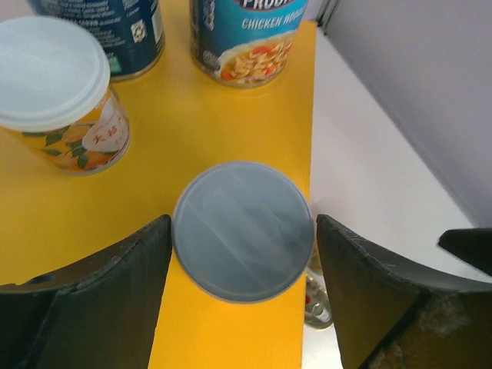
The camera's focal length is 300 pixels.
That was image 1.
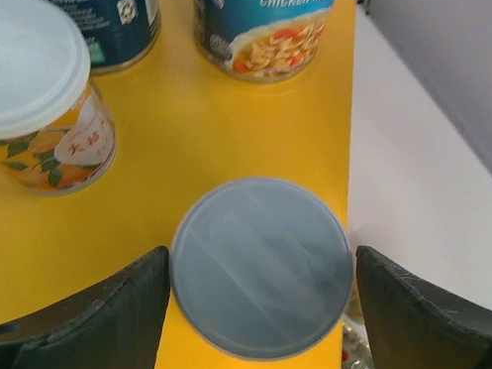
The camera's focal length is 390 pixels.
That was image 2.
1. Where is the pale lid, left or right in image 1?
left
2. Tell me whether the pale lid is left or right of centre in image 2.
left
